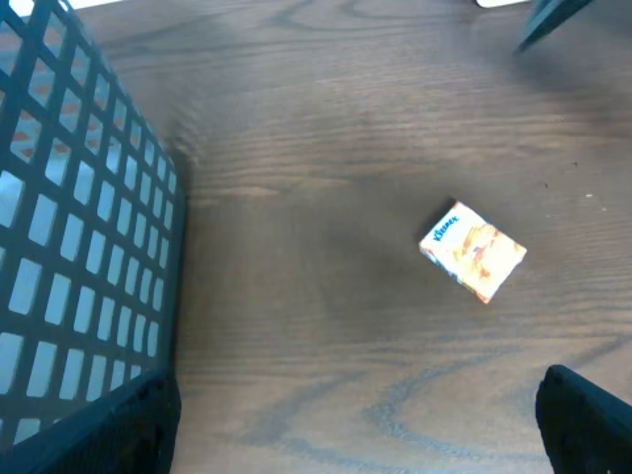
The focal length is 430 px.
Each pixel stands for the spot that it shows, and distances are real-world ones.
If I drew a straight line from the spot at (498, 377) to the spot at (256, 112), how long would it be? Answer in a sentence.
Measured in 3D, the distance from the spot at (498, 377) to the spot at (256, 112) is 0.370 m.
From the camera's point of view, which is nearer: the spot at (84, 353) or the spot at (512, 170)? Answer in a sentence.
Comparing the spot at (84, 353) and the spot at (512, 170), the smaller distance from the camera belongs to the spot at (84, 353).
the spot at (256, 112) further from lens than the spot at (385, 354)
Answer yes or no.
yes
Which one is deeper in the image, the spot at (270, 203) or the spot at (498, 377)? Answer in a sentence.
Of the spot at (498, 377) and the spot at (270, 203), the one sitting further away is the spot at (270, 203).
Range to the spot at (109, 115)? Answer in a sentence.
Measured from the camera, the spot at (109, 115) is 0.312 m away.
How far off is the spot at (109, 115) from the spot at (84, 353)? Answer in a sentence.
Taking depth into account, the spot at (84, 353) and the spot at (109, 115) are 0.161 m apart.
